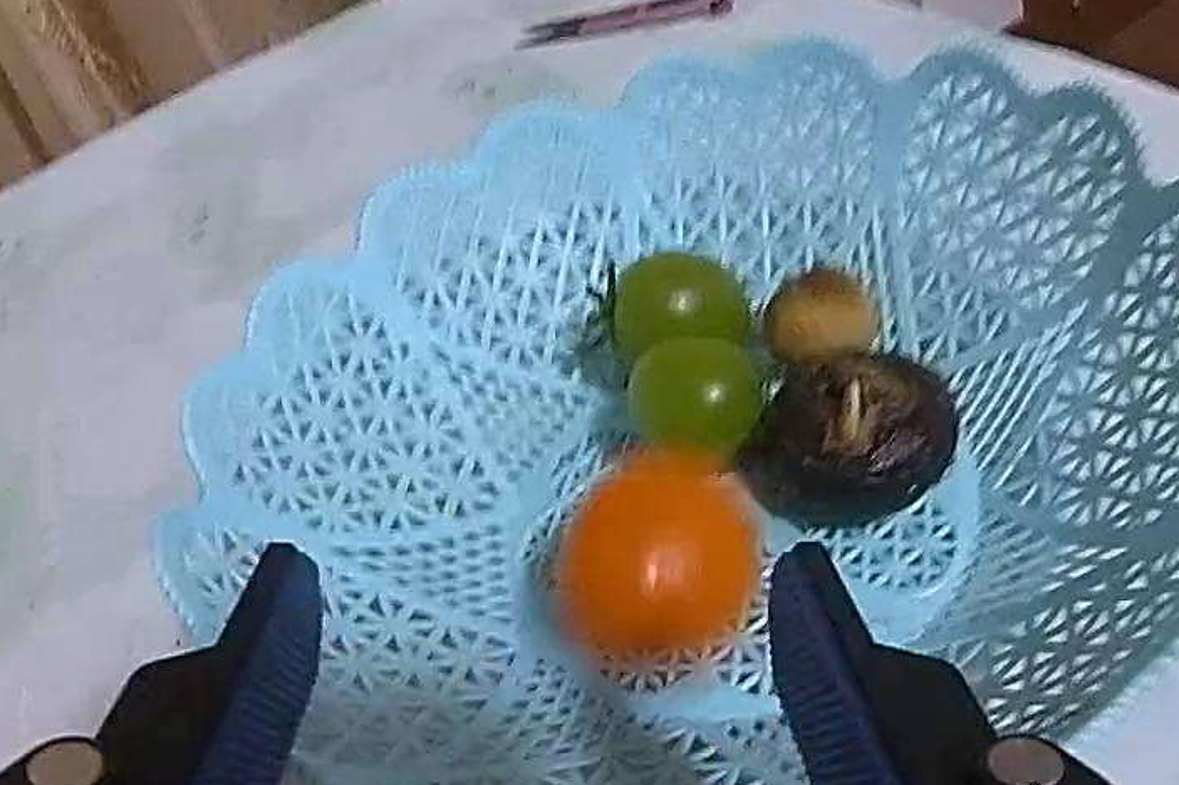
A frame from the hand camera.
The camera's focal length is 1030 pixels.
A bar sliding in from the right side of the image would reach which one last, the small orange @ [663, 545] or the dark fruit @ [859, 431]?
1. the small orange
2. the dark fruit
1
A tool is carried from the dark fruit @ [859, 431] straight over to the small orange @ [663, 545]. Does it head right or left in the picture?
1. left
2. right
1
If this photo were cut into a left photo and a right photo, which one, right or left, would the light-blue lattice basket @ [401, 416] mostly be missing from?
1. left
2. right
2
